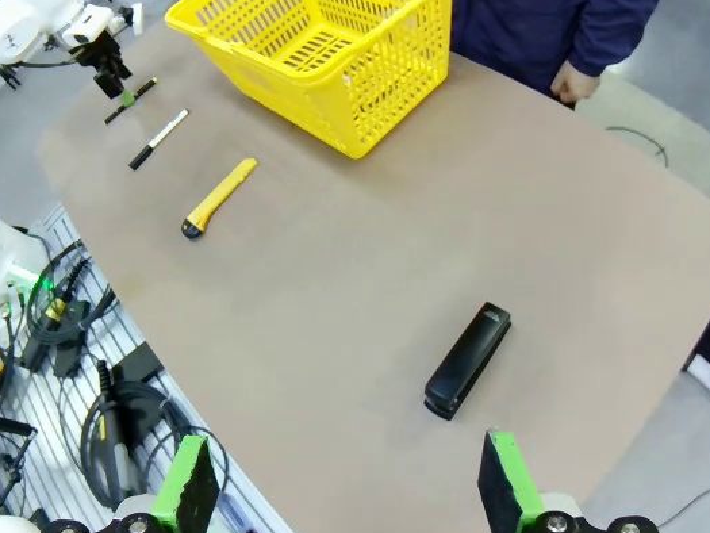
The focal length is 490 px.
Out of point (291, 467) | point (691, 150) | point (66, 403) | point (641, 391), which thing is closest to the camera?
point (641, 391)

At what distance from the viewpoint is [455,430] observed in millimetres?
465

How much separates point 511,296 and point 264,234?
34.0 cm

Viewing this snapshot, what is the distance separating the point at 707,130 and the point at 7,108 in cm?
414.0

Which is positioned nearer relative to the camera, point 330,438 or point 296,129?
point 330,438

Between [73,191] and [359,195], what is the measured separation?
0.654m

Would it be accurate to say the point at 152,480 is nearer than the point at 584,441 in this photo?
No

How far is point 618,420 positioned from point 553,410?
6.6cm

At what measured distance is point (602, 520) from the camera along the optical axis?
88.7cm

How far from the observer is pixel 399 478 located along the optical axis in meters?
0.466

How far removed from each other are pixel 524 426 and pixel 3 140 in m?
3.530

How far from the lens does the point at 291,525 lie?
485 mm

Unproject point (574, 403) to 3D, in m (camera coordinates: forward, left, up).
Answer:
(0.430, -0.212, -0.129)

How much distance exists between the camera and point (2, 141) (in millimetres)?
2670

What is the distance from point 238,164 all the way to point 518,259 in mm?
445

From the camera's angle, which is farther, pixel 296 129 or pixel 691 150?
pixel 691 150

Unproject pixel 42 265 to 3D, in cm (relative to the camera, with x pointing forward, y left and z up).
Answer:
(82.8, 60.6, 0.9)

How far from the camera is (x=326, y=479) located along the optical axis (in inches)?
19.44

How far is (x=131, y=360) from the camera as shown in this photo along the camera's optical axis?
64.9cm

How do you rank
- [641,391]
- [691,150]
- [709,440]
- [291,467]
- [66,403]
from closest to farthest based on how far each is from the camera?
1. [641,391]
2. [291,467]
3. [66,403]
4. [709,440]
5. [691,150]

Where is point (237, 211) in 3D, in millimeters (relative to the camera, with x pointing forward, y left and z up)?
(703, 171, 81)

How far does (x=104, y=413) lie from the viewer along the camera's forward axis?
0.592m

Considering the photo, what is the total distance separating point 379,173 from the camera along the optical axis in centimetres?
62.8
